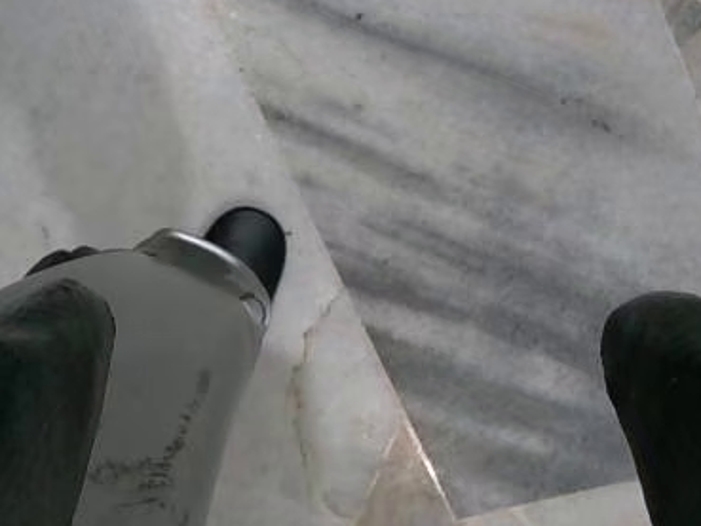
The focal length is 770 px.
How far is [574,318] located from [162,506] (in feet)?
1.791

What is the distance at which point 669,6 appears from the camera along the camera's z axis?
0.610 m

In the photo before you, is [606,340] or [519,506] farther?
[519,506]

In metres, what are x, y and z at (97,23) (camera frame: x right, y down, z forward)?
(-0.190, -0.180, 0.569)

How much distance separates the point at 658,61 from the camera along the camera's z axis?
61.4 centimetres

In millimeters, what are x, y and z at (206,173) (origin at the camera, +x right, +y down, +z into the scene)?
(-112, -69, 588)

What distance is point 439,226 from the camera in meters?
0.609

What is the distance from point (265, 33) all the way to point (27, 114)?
7.48 inches

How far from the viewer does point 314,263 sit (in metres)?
0.602

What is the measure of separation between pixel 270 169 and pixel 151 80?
0.369ft

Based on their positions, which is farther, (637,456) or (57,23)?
(57,23)

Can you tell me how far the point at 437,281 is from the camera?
61.4 centimetres

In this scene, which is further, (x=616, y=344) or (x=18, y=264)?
(x=18, y=264)

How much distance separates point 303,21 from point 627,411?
0.531m

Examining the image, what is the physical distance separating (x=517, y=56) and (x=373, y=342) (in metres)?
0.248

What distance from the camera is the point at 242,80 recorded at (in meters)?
0.584

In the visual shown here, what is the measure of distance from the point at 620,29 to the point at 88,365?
1.974 feet

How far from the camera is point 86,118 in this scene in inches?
22.60

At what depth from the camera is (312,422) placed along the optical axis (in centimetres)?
61.5

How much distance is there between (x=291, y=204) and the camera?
596mm

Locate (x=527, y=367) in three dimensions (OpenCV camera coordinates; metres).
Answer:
(0.141, 0.084, 0.629)
